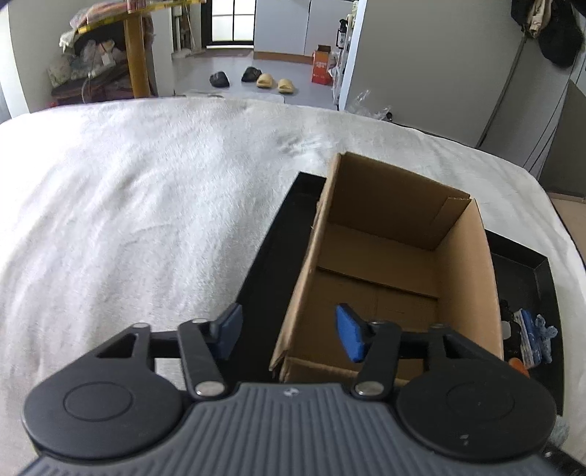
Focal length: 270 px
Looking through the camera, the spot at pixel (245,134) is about 42 centimeters away.
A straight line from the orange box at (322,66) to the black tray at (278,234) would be 178 centimeters long.
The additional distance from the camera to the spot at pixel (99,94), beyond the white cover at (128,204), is 50 centimeters.
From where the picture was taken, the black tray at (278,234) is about 28 centimeters away.
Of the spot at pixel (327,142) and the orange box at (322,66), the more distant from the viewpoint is the orange box at (322,66).
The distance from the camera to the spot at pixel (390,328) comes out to 9 centimeters.
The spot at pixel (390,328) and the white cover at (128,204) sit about 34 centimeters from each other.
